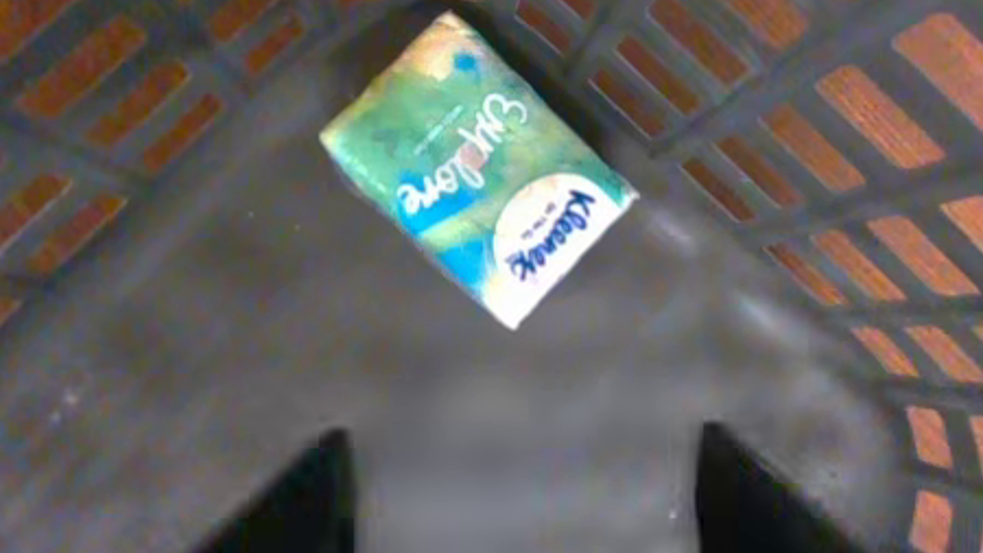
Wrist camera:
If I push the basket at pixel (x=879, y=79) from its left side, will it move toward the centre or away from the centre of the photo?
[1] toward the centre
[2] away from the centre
[2] away from the centre

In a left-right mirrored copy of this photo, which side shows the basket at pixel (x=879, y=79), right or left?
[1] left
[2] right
[1] left

